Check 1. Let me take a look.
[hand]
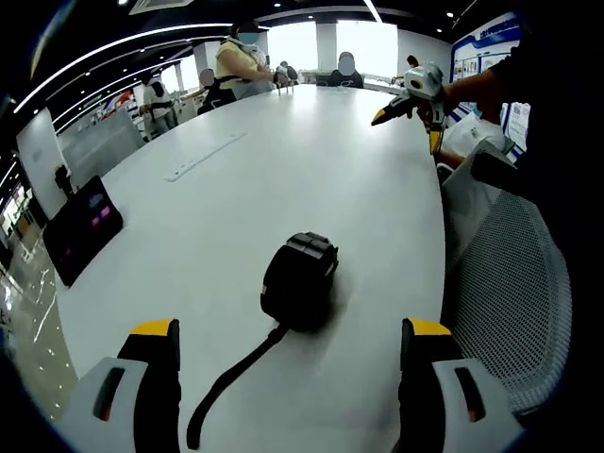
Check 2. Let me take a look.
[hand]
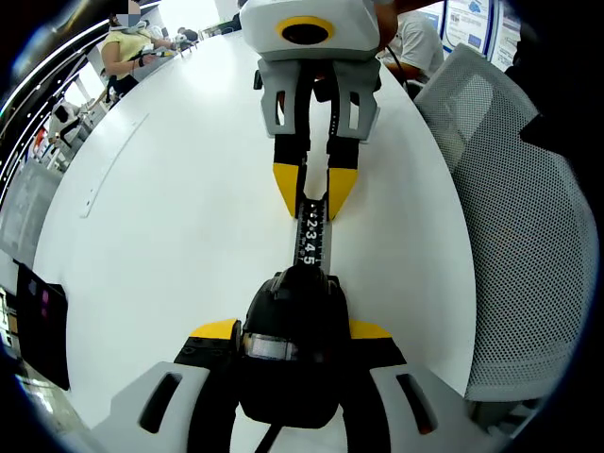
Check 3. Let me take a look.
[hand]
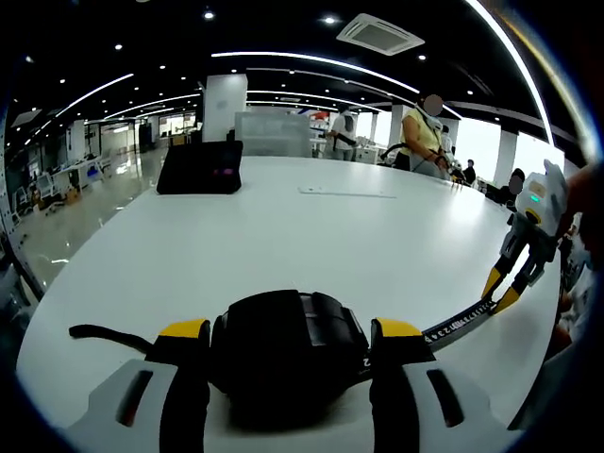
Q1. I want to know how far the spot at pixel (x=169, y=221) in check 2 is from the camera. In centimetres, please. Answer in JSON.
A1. {"result_cm": 19.4}

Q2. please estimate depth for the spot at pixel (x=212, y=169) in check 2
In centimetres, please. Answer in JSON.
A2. {"result_cm": 21.8}

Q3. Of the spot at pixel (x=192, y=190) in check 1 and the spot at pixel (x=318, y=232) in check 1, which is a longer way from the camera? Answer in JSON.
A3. {"result": "spot at pixel (x=192, y=190) in check 1"}

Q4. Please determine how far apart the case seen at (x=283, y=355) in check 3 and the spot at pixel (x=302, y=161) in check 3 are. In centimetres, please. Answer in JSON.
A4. {"result_cm": 97.7}

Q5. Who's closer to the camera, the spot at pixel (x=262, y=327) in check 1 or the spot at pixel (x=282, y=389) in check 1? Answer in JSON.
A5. {"result": "spot at pixel (x=282, y=389) in check 1"}

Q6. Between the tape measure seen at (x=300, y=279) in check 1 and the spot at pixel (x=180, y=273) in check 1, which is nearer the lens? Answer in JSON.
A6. {"result": "tape measure seen at (x=300, y=279) in check 1"}

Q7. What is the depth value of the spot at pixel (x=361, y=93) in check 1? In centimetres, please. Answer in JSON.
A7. {"result_cm": 126.6}

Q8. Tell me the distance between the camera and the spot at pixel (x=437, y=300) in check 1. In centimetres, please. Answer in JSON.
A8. {"result_cm": 20.0}

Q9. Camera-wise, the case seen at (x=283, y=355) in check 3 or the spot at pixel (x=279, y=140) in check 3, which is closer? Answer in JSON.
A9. {"result": "case seen at (x=283, y=355) in check 3"}

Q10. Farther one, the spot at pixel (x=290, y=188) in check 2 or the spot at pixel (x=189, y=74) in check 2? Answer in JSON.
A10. {"result": "spot at pixel (x=189, y=74) in check 2"}

